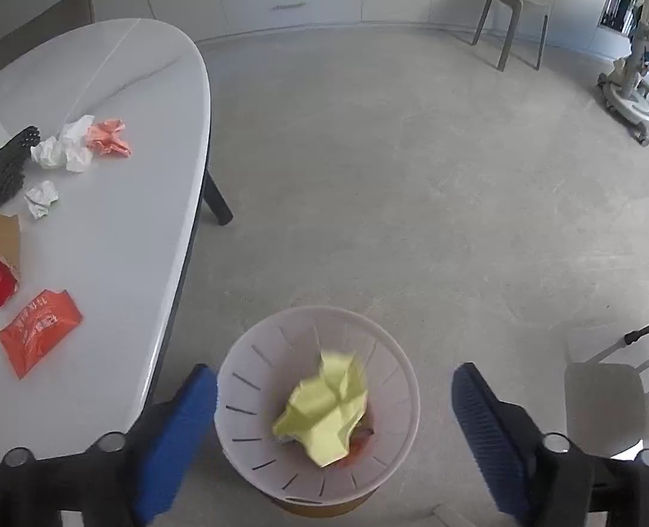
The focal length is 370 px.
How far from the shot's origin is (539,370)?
2.946 feet

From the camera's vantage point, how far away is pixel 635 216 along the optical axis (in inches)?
44.25

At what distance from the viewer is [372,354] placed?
50.0cm

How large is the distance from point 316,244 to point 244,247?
23.0cm

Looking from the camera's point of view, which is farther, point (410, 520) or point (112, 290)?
point (410, 520)

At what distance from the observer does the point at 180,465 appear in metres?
0.080

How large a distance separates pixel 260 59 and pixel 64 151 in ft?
5.550

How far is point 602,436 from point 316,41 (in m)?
2.186

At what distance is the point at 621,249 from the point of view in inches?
41.65

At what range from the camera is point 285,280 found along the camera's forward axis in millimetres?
1089

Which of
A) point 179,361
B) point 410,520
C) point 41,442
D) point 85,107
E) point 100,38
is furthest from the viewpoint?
point 179,361

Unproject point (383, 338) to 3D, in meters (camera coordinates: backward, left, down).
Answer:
(-0.454, -0.074, 0.095)

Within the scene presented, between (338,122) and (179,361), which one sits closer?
(179,361)

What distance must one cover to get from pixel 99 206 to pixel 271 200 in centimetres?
95.7

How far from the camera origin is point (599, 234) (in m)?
1.094

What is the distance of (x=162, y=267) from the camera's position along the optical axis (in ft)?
0.838

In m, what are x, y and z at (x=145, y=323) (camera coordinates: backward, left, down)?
(-0.235, 0.127, 0.042)

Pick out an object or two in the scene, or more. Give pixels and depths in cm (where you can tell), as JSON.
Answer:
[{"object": "white slotted bin", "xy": [408, 400], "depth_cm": 42.5}, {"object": "yellow crumpled paper", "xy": [328, 405]}, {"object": "white table", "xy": [144, 191], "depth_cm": 29.4}]
